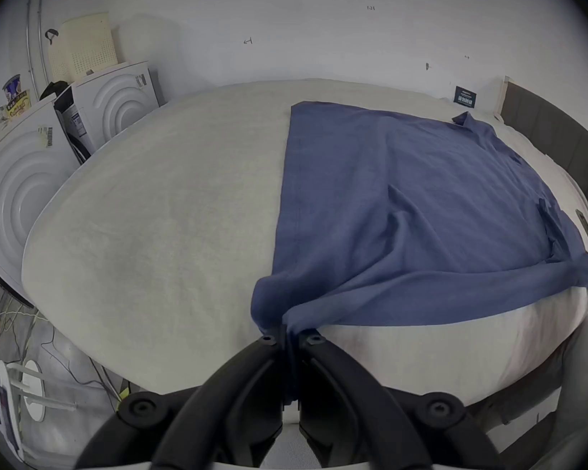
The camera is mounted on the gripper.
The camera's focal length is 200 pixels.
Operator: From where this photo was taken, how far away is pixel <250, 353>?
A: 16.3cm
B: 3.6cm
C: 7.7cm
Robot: C
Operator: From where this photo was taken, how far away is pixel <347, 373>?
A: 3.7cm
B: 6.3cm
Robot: B
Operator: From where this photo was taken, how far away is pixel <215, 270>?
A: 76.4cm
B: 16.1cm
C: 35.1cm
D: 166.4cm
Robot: B
